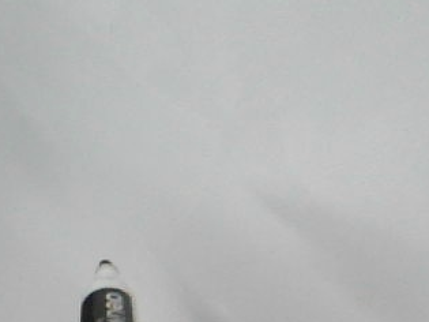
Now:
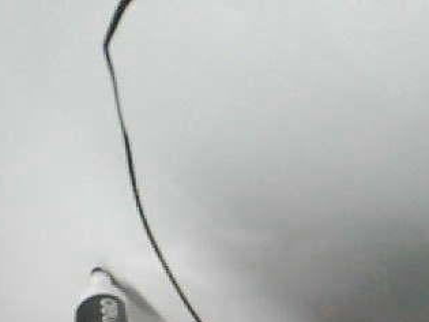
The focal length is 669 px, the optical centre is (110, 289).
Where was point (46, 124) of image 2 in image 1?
[130, 189]
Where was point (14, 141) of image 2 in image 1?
[101, 196]
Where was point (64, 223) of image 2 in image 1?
[127, 249]
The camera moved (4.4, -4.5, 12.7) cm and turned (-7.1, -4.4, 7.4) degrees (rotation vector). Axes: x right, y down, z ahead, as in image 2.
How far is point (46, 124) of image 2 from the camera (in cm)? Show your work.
Same point in image 1: (130, 189)
Lens distortion: small
Corrected for the turn = (130, 189) rotated by (7.1, 4.4, -7.4) degrees = (164, 97)
Parallax in x = 164 − 46 = 118 px
Pixels from centre = 164 − 110 = 54 px
Depth = (focal length × move right − pixels from centre × move ahead) ÷ parallax = (669 × 4.4 − 54 × 12.7) ÷ 118 = (2943.6 − 685.8) ÷ 118 = 2257.8 ÷ 118 = 19.1 cm
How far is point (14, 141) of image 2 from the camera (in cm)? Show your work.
Same point in image 1: (101, 196)
Lens distortion: small
Corrected for the turn = (101, 196) rotated by (7.1, 4.4, -7.4) degrees = (135, 108)
Parallax in x = 135 − 14 = 121 px
Pixels from centre = 135 − 110 = 25 px
Depth = (focal length × move right − pixels from centre × move ahead) ÷ parallax = (669 × 4.4 − 25 × 12.7) ÷ 121 = (2943.6 − 317.5) ÷ 121 = 2626.1 ÷ 121 = 21.7 cm
